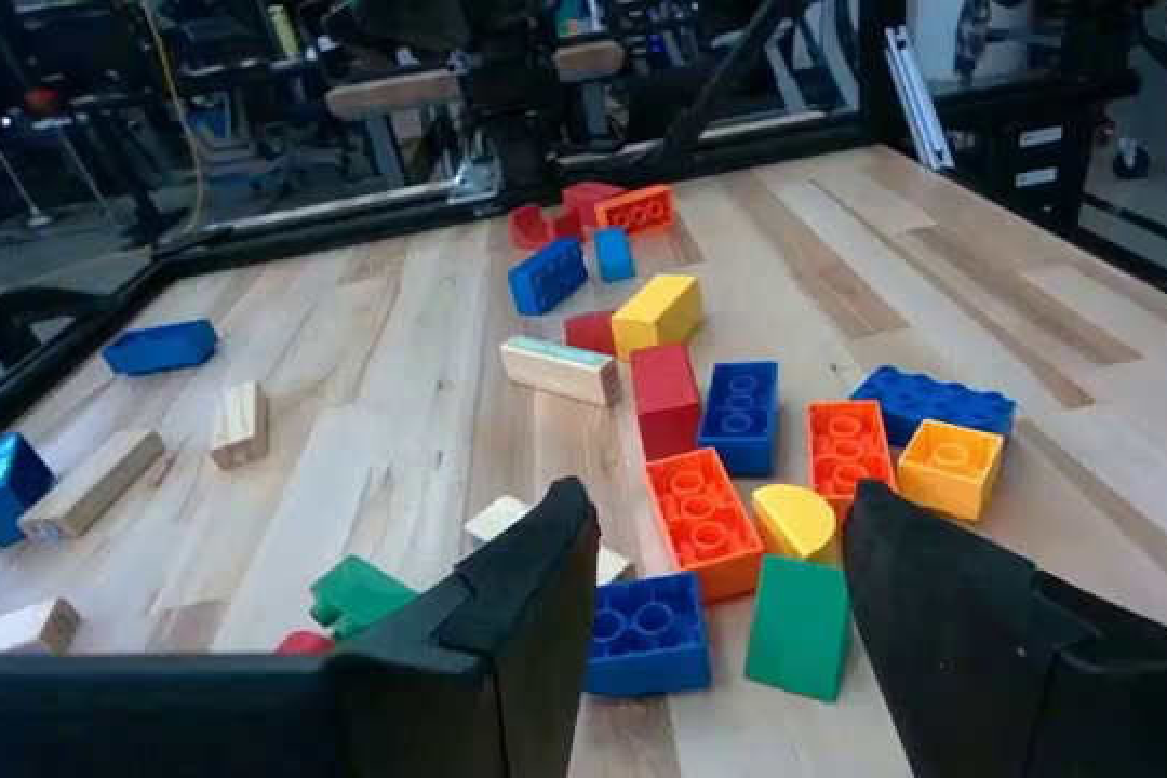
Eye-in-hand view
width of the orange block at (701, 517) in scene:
2.7 centimetres.
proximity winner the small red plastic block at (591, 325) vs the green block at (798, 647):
The green block.
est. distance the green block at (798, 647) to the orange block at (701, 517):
5.2 centimetres.
